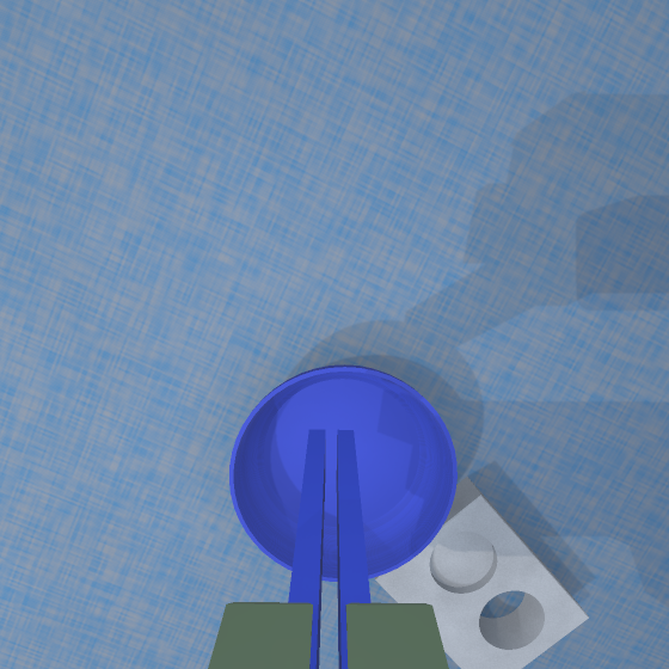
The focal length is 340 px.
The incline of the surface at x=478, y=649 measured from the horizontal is 0 deg.
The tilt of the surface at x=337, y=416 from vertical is 90 deg.
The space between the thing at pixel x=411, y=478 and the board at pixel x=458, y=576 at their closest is 0.007 m.
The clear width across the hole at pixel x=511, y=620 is 0.034 m.
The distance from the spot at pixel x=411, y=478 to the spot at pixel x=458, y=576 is 0.055 m.
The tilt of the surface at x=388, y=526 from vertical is 36 deg.
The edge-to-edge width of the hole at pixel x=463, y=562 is 0.034 m.
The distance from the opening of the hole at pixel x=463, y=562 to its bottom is 0.004 m.
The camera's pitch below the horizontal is 83 deg.
